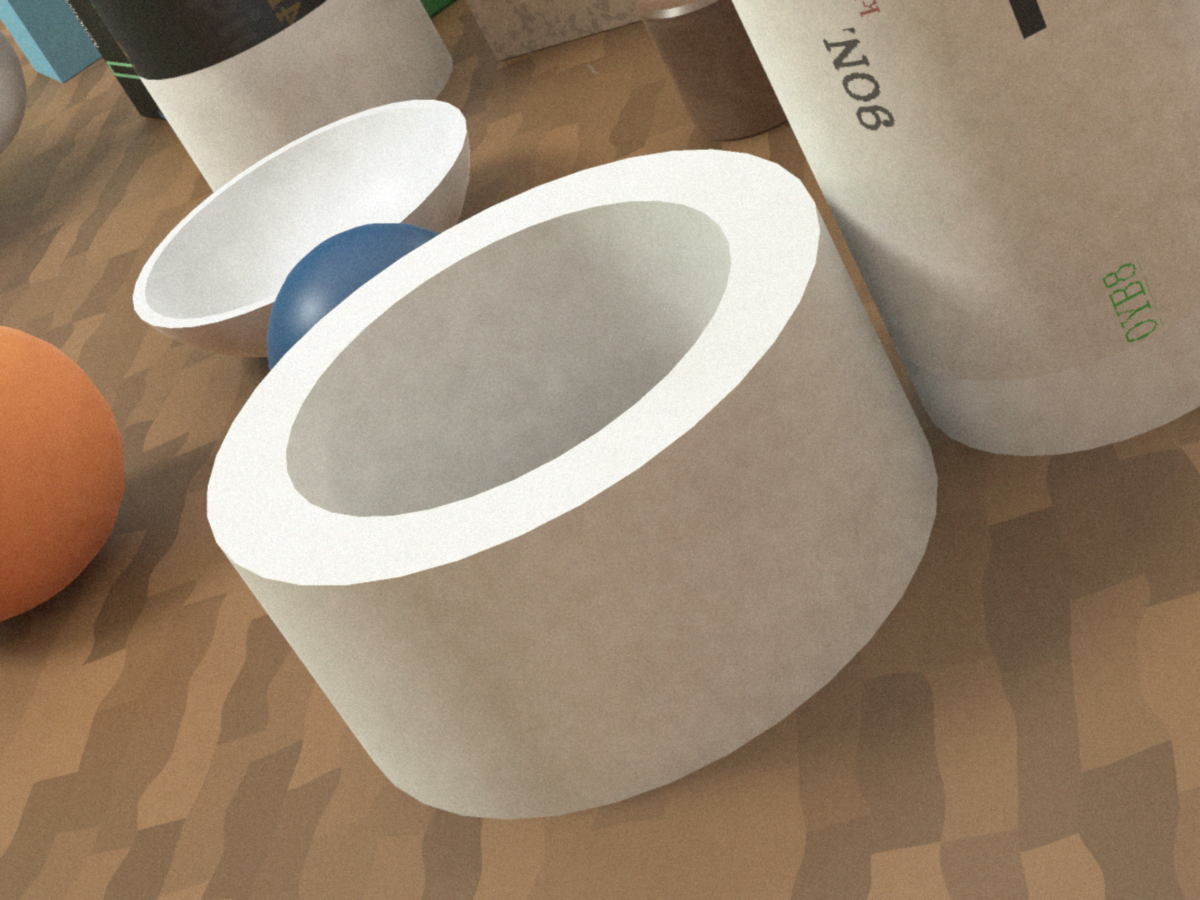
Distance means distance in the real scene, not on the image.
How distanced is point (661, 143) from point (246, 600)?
0.15 metres

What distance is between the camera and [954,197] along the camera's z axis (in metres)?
0.30

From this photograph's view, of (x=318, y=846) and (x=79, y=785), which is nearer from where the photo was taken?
(x=318, y=846)

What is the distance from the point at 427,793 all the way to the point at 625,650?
0.05 m

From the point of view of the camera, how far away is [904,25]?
28.1 cm

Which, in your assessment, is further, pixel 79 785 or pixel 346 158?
pixel 346 158

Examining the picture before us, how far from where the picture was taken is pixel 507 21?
0.55 metres

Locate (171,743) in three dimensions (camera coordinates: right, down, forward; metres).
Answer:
(-0.075, 0.052, 0.370)

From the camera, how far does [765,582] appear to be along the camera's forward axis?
29.2 centimetres

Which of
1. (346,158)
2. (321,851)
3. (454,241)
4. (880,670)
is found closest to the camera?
(880,670)

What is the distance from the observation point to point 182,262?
0.50 metres

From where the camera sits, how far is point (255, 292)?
1.637ft

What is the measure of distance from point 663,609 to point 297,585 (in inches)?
2.02

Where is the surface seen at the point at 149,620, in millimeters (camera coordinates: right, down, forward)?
(-87, 33, 409)

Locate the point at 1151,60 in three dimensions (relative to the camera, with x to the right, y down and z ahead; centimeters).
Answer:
(7.6, -5.4, 29.0)

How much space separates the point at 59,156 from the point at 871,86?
1.466ft

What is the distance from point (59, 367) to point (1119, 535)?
0.722 ft

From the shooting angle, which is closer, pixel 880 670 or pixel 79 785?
pixel 880 670

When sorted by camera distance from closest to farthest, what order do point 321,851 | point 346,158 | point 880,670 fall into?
point 880,670 → point 321,851 → point 346,158

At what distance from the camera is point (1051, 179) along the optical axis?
0.957 ft

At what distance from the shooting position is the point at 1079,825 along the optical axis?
0.853ft

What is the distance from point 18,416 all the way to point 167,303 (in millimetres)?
82

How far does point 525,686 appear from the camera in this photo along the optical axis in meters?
0.29
